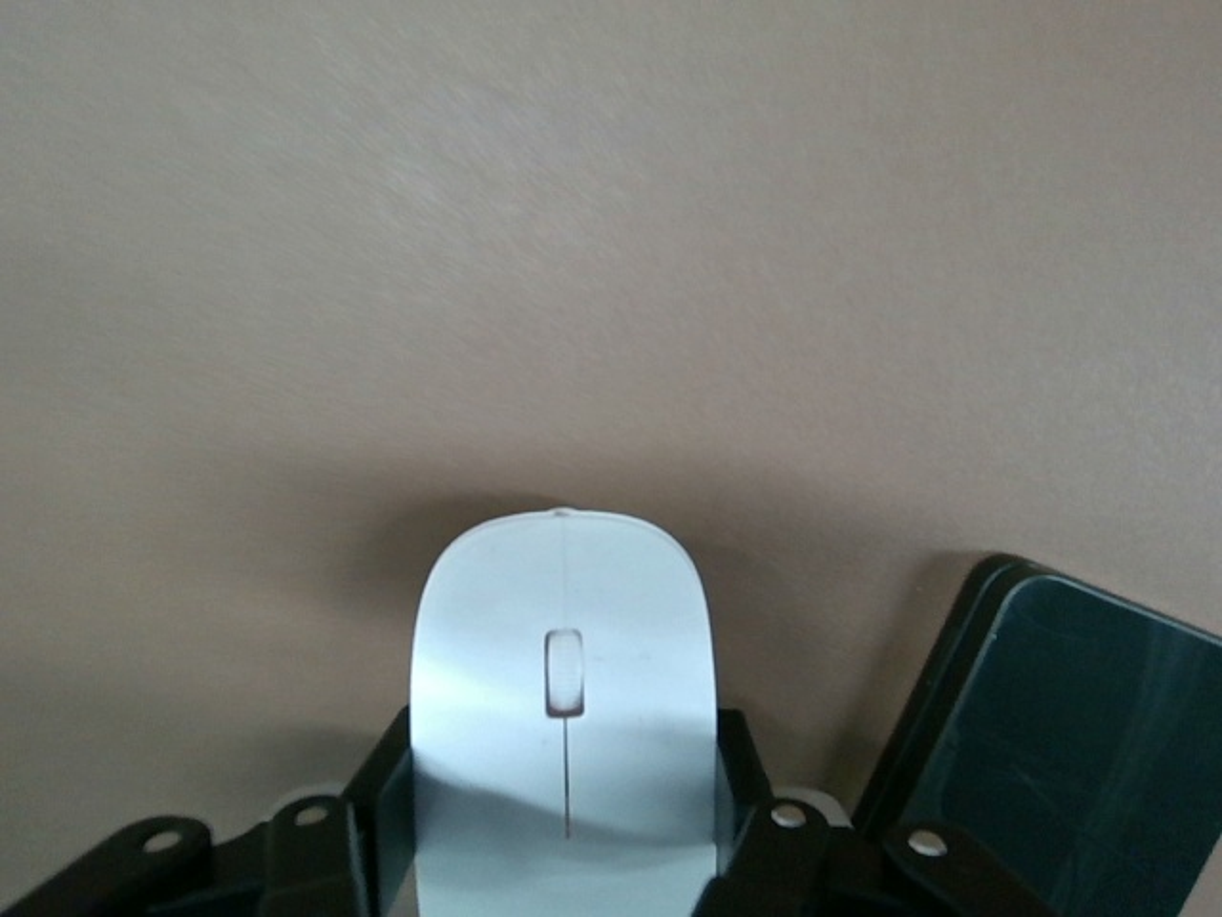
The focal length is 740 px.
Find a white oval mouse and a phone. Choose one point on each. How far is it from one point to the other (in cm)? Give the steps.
White oval mouse: pixel (566, 688), depth ≈ 13.9 cm
Phone: pixel (1058, 734), depth ≈ 15.9 cm
Gap across the image ≈ 10.6 cm
Depth gap = 15.9 − 13.9 = 2.0 cm
Total distance = √(gap across the image² + depth gap²) = √(10.6² + 2.0²) = 10.8 cm
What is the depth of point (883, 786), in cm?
16.4
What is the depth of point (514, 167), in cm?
14.8
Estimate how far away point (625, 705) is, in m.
0.139
